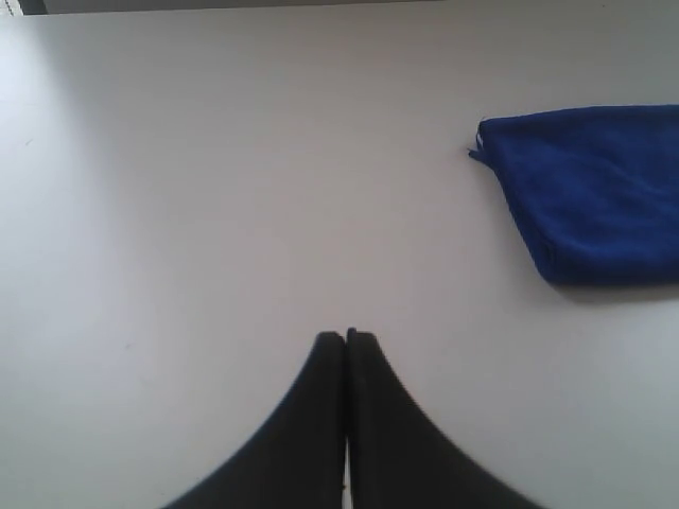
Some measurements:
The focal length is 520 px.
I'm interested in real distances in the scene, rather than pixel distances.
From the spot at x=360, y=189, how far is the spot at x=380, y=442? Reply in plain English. Looks like 8.3 inches.
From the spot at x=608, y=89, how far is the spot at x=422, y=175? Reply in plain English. Looks like 6.6 inches.
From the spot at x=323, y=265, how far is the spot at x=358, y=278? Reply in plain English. Looks like 0.7 inches.
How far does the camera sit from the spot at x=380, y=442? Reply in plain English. Its depth is about 2.9 inches.
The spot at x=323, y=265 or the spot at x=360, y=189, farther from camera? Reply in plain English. The spot at x=360, y=189, I'd say.
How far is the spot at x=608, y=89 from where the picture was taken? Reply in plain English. Somewhere near 14.1 inches.
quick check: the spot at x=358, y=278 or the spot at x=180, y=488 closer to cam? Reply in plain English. That's the spot at x=180, y=488.
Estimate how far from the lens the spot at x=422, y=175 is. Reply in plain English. It's 11.3 inches away.
